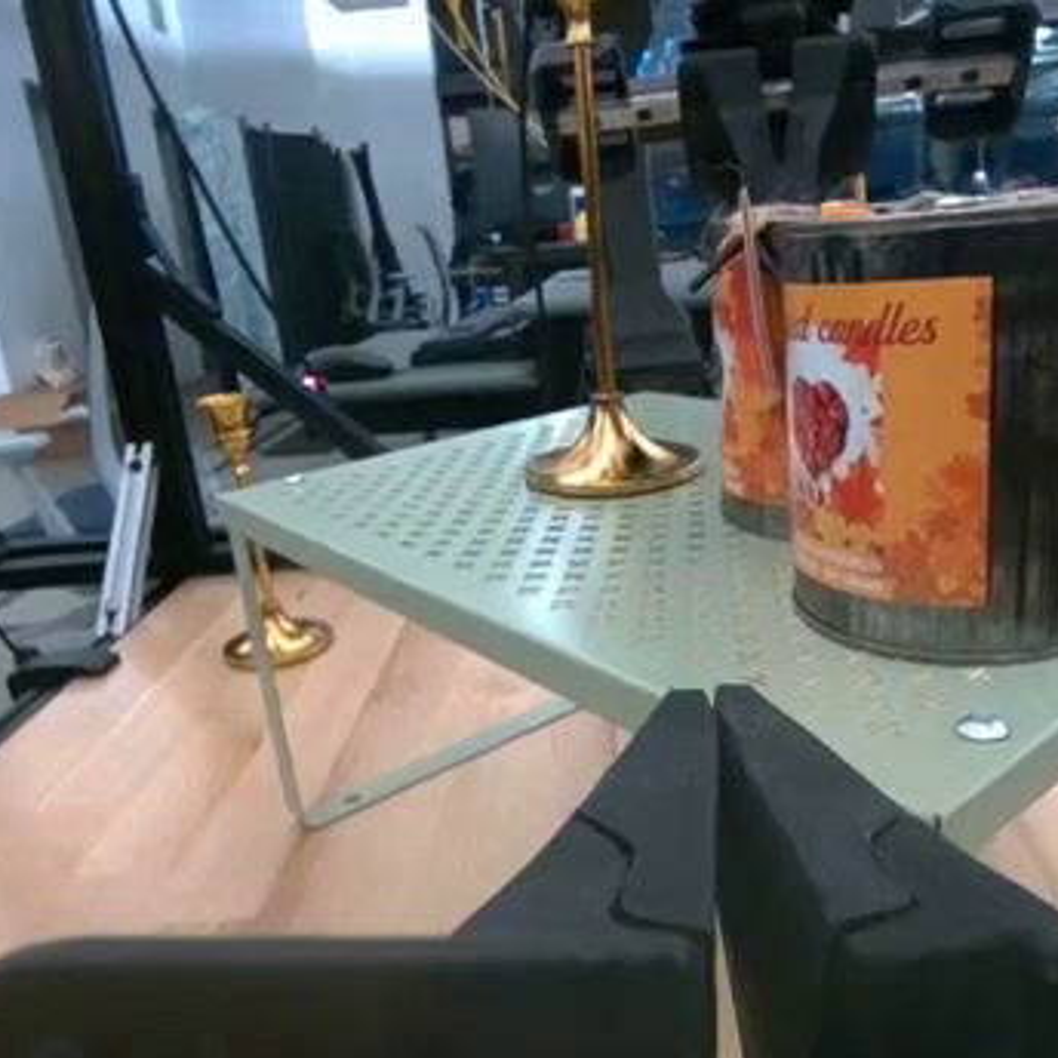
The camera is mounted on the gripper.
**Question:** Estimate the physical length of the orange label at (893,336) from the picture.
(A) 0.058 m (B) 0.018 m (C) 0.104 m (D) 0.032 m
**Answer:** (A) 0.058 m

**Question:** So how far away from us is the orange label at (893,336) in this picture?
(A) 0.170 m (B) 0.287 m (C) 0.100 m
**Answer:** (A) 0.170 m

